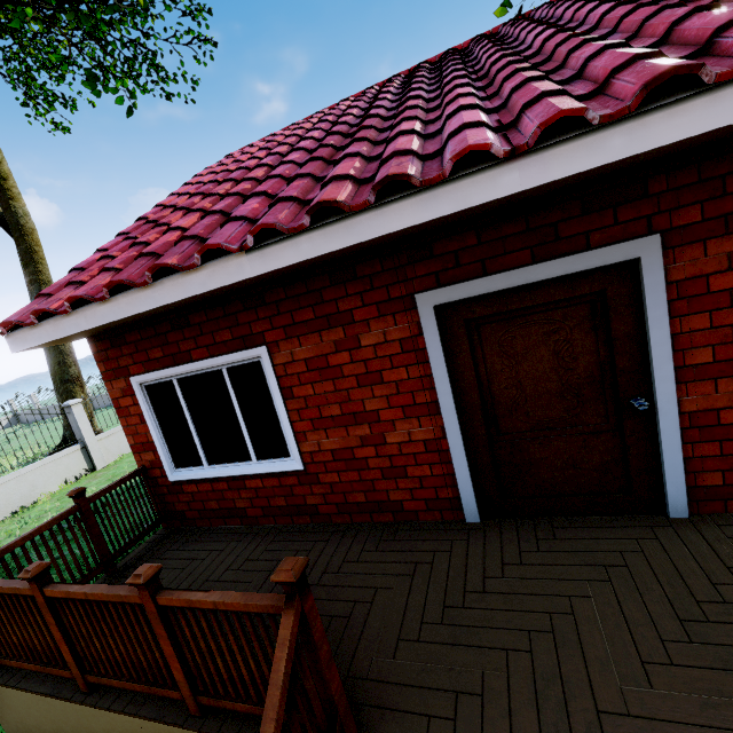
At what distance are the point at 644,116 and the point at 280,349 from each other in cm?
319

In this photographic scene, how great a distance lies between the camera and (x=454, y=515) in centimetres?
362

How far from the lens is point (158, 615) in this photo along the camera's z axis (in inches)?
87.1

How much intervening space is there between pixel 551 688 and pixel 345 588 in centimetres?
164

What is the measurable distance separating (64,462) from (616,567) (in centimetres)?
1394

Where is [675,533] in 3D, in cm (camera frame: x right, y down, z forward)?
(238, 129, 283)

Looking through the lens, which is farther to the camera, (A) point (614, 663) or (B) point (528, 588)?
(B) point (528, 588)

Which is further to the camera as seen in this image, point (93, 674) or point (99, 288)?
point (99, 288)

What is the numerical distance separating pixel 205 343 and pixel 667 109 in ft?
13.4

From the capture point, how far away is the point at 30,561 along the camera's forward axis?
359cm

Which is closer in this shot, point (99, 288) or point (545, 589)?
point (545, 589)

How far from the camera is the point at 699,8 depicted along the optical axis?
2357 millimetres

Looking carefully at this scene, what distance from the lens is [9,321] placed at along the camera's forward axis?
3816 mm

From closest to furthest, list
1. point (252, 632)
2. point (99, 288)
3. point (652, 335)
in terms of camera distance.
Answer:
point (252, 632)
point (652, 335)
point (99, 288)

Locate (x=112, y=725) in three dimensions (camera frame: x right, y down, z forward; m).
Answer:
(-1.83, 2.59, 2.64)

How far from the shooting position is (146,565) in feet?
7.35

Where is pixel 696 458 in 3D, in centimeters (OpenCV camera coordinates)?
(257, 72, 285)

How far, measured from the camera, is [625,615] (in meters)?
2.32

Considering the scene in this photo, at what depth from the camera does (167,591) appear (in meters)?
2.20

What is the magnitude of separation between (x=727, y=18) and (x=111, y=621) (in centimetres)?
520

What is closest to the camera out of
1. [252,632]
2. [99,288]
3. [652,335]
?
[252,632]

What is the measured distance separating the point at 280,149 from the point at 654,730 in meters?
6.49

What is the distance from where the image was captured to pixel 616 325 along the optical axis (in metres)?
2.81
